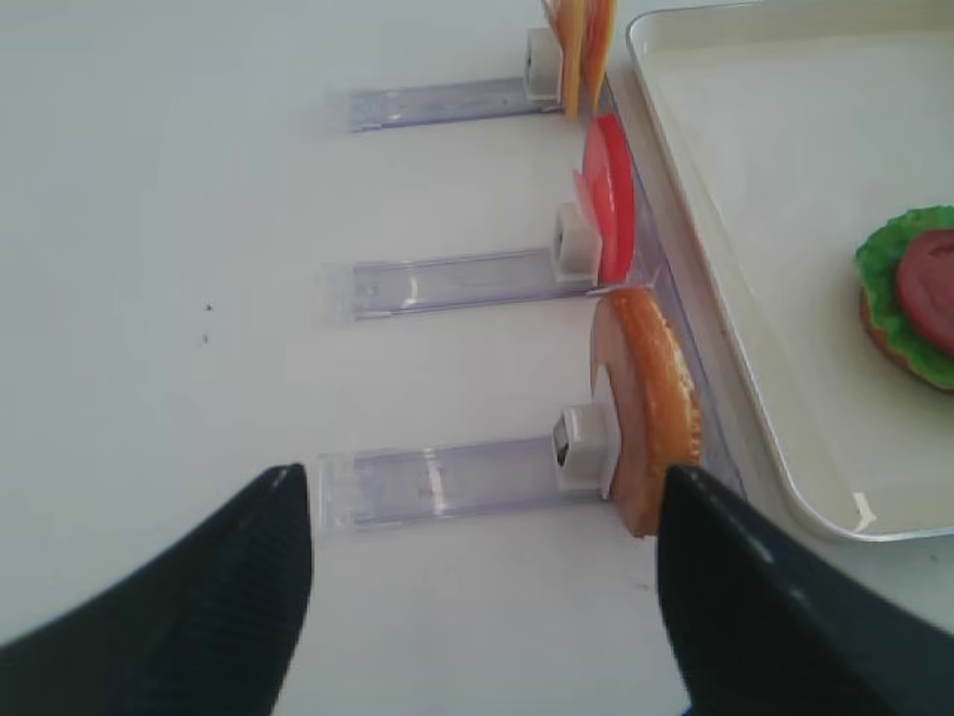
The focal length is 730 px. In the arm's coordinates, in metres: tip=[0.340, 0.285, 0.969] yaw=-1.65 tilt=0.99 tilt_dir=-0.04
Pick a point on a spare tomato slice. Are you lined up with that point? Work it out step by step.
Spare tomato slice: pixel (610, 197)
Where the gripper would land if lowered vertically: (516, 694)
Gap right in the image ≈ 0.053 m
Gap up in the image ≈ 0.193 m
Image right, in the arm's axes = (cos(yaw), sin(yaw)) = (cos(-1.65), sin(-1.65)) = (-0.079, -0.997)
Image up, in the arm's axes = (-sin(yaw), cos(yaw)) = (0.997, -0.079)
Move = gap right × image right + gap up × image up = 0.053 × (-0.079, -0.997) + 0.193 × (0.997, -0.079) = (0.188, -0.068) m
Target = tip + move = (0.340, 0.285) + (0.188, -0.068) = (0.528, 0.217) m
Distance to move = √(0.188² + (-0.068)²) = 0.200 m
Lined up (within 0.02 m)? 0.200 ≥ 0.02, so no
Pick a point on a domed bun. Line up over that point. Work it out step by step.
Domed bun: pixel (643, 410)
Where the gripper would land if lowered vertically: (516, 694)
Gap right in the image ≈ 0.048 m
Gap up in the image ≈ 0.073 m
Image right, in the arm's axes = (cos(yaw), sin(yaw)) = (cos(-1.65), sin(-1.65)) = (-0.079, -0.997)
Image up, in the arm's axes = (-sin(yaw), cos(yaw)) = (0.997, -0.079)
Move = gap right × image right + gap up × image up = 0.048 × (-0.079, -0.997) + 0.073 × (0.997, -0.079) = (0.069, -0.054) m
Target = tip + move = (0.340, 0.285) + (0.069, -0.054) = (0.409, 0.231) m
Distance to move = √(0.069² + (-0.054)²) = 0.088 m
Already lined up (within 0.02 m)? 0.088 ≥ 0.02, so no
